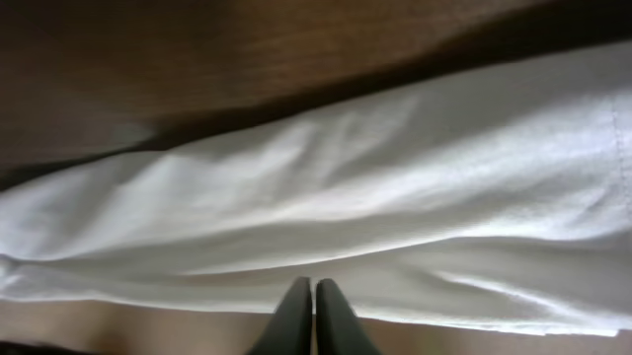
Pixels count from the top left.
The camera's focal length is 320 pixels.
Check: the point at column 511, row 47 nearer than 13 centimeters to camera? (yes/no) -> yes
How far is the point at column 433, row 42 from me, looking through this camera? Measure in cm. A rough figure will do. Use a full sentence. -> The point at column 433, row 42 sits 10 centimeters from the camera.
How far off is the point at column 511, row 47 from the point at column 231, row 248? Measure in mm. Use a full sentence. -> The Euclidean distance from the point at column 231, row 248 to the point at column 511, row 47 measures 156 millimeters.
